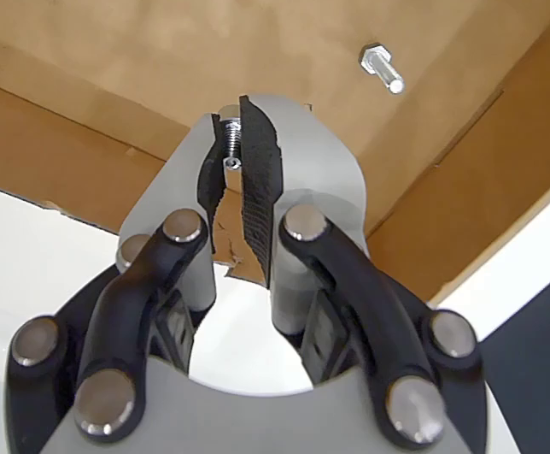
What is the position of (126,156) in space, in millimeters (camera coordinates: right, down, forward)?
(-80, -35, 212)

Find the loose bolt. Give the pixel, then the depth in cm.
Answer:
[383,69], 17.7 cm

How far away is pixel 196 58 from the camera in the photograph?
19.0 cm

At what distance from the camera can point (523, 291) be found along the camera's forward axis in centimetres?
33.1

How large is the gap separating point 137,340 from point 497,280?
314 mm

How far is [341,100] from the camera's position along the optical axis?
8.26 inches

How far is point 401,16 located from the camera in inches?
7.13

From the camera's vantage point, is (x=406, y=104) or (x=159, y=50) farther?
(x=406, y=104)

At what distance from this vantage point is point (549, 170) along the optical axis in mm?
175

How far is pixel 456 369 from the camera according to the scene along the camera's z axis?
0.07 m

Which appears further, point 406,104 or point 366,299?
point 406,104

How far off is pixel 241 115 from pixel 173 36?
0.301 feet

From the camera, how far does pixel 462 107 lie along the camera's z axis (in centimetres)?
21.6

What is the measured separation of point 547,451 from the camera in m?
0.84

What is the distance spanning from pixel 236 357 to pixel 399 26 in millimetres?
288

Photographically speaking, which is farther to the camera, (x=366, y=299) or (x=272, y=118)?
(x=272, y=118)

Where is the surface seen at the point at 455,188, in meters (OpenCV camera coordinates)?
(0.095, -0.019, 0.222)

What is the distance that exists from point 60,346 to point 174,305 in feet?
0.07
